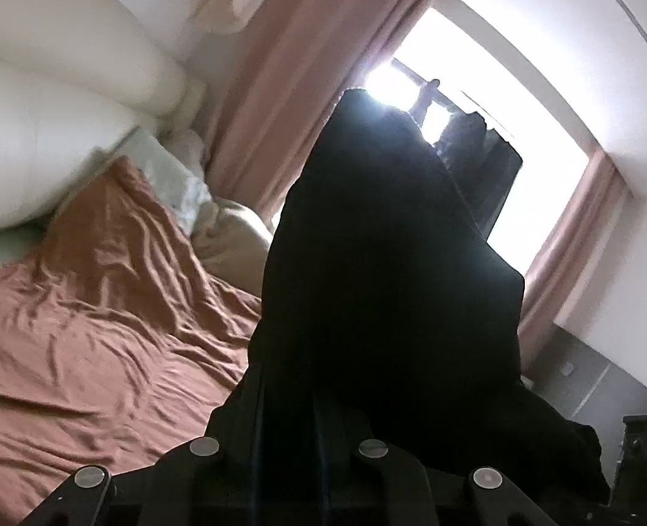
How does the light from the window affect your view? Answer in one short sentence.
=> The bright window is overexposed and leaves the dark cloth in front of it backlit, with little detail visible.
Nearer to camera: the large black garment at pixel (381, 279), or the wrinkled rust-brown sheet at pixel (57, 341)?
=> large black garment
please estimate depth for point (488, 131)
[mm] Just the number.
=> 2392
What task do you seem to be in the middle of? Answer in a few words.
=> Handling dark clothing beside a bed
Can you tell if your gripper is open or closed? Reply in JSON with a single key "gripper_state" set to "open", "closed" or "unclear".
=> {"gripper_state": "unclear"}
